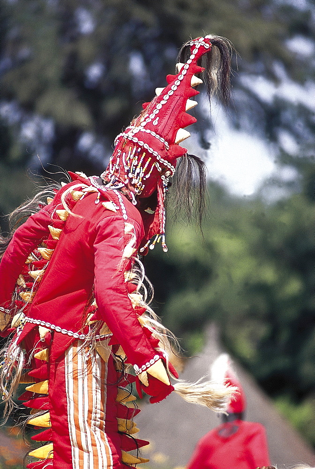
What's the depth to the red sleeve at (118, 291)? approximately 2.11 meters
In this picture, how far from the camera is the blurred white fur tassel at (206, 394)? approximately 2.26 meters
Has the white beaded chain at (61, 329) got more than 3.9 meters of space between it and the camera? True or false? false
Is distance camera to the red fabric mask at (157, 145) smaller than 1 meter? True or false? false
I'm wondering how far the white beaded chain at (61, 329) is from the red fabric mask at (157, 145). approximately 0.73 meters
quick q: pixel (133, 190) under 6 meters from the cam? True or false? true
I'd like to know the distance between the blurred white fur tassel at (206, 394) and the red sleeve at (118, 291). approximately 0.49 meters
